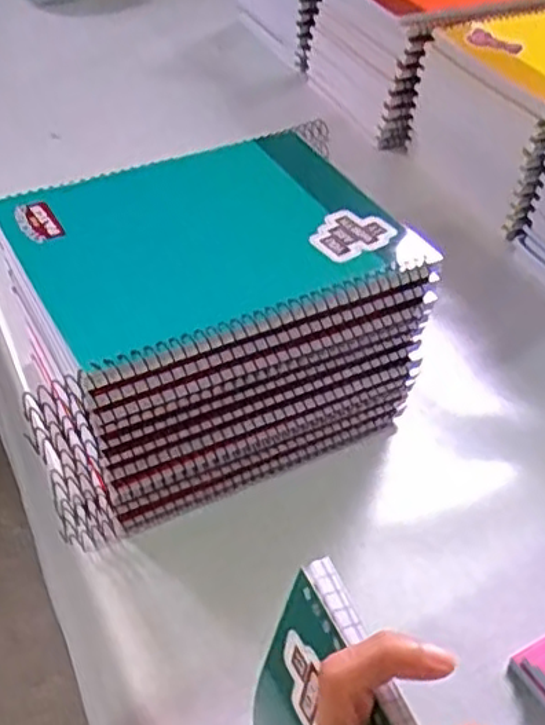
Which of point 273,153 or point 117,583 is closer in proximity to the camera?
point 117,583

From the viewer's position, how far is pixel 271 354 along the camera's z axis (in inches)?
15.07

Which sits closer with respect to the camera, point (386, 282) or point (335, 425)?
point (386, 282)

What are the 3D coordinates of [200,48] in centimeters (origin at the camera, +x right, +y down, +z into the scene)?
(-8.5, -36.5, 90.3)

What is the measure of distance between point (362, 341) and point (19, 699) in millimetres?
970

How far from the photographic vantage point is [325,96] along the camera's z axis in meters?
0.851

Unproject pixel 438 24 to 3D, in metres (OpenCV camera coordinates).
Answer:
(0.135, -0.278, 0.652)

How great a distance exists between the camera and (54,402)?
32.9cm

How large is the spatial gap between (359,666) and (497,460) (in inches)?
11.78

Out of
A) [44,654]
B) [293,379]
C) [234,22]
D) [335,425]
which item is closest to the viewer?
[293,379]

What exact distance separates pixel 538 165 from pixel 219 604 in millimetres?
404

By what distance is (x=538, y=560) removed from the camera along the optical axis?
0.437 metres

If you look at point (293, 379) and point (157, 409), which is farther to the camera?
point (293, 379)

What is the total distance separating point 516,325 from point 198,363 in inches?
12.23

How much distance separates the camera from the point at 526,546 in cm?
44.4

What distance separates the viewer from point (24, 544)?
127.2 cm

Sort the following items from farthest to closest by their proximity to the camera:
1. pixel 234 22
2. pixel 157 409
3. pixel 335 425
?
1. pixel 234 22
2. pixel 335 425
3. pixel 157 409

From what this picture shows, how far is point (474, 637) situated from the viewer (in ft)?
1.297

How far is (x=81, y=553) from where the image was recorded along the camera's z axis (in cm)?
41.0

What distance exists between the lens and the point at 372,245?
1.354 feet

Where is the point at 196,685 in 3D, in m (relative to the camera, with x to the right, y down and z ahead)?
(-0.037, 0.156, 0.361)

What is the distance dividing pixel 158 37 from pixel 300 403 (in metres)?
0.600

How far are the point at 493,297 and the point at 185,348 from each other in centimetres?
32.9
